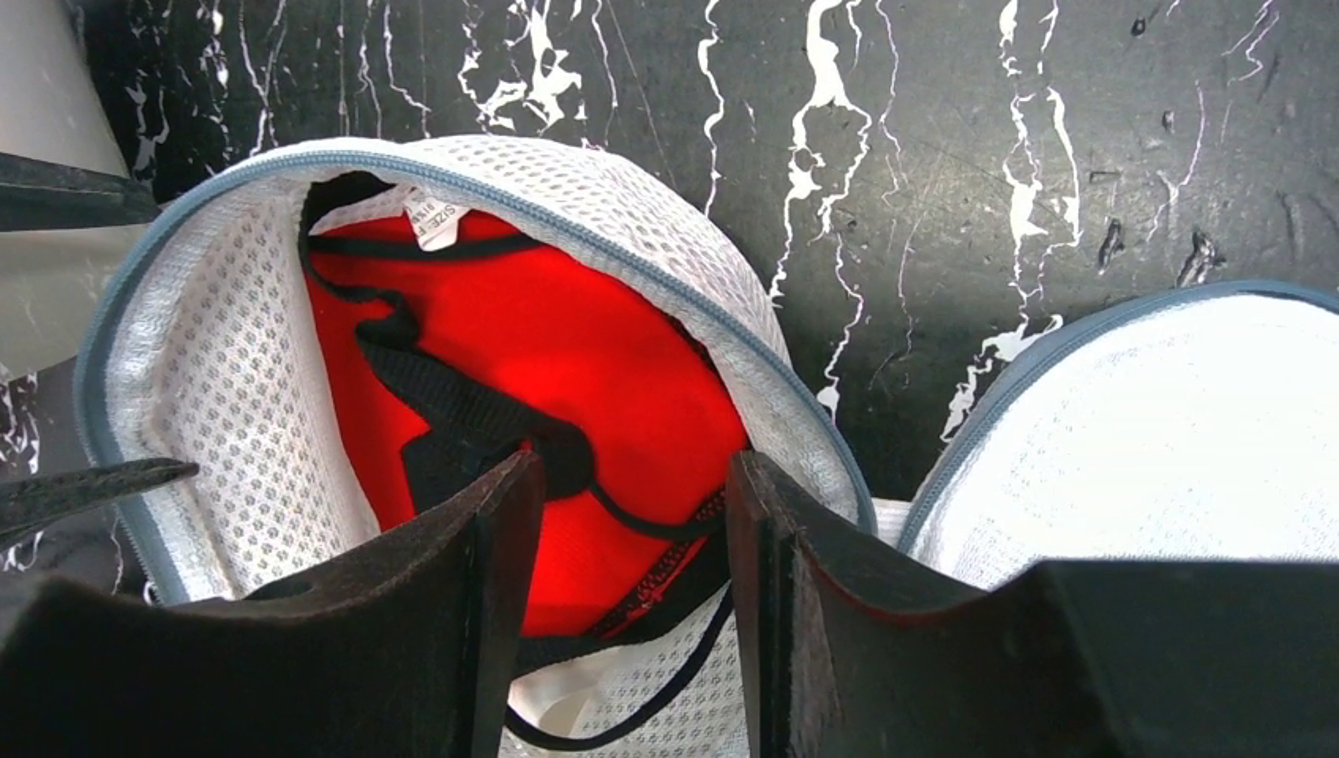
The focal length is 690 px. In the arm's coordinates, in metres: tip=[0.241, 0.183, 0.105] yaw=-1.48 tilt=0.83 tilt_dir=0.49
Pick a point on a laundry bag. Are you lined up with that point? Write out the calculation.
Laundry bag: at (392, 311)
Where the gripper would land if lowered vertically: (663, 448)
Error right in the picture ≈ -0.075 m
Error up in the picture ≈ 0.032 m
Picture right, in the arm's axes = (cos(yaw), sin(yaw)) = (cos(-1.48), sin(-1.48)) = (0.091, -0.996)
Picture up, in the arm's axes = (-sin(yaw), cos(yaw)) = (0.996, 0.091)
Move = error right × picture right + error up × picture up = -0.075 × (0.091, -0.996) + 0.032 × (0.996, 0.091) = (0.025, 0.078) m
New position = tip + move = (0.241, 0.183) + (0.025, 0.078) = (0.266, 0.261) m
Length of the move = √(0.025² + 0.078²) = 0.082 m
Lined up (within 0.02 m)? 0.082 ≥ 0.02, so no
